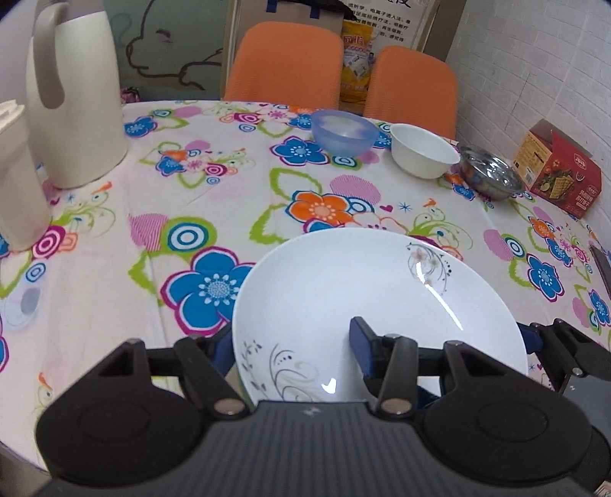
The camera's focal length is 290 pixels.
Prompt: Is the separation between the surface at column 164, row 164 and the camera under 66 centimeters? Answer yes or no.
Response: Yes

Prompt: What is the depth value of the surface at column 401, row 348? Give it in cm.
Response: 9.7

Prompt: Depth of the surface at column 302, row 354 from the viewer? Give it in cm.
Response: 14.9

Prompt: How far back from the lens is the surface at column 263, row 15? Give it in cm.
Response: 81.7

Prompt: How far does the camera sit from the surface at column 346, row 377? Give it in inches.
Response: 5.8

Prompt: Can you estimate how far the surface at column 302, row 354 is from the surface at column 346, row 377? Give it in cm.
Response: 2.8

